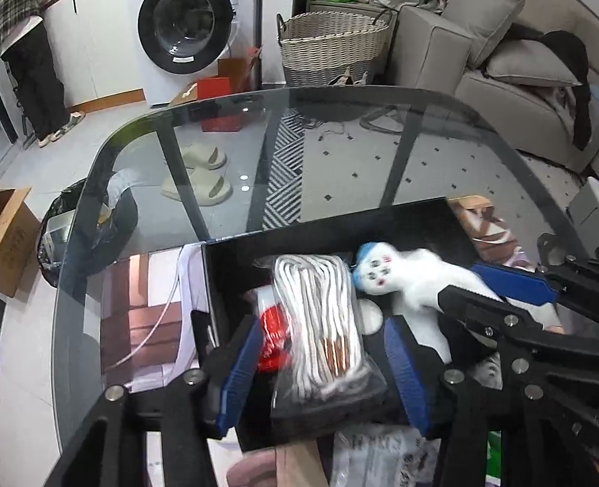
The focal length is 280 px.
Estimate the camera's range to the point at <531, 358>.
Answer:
Somewhere near 73 millimetres.
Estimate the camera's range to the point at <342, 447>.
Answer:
Somewhere near 156 millimetres.
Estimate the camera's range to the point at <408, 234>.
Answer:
Somewhere near 206 millimetres.
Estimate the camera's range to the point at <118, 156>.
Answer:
Somewhere near 371 millimetres.
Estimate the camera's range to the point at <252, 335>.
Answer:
Somewhere near 101 millimetres.
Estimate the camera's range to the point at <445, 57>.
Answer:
Somewhere near 795 millimetres.
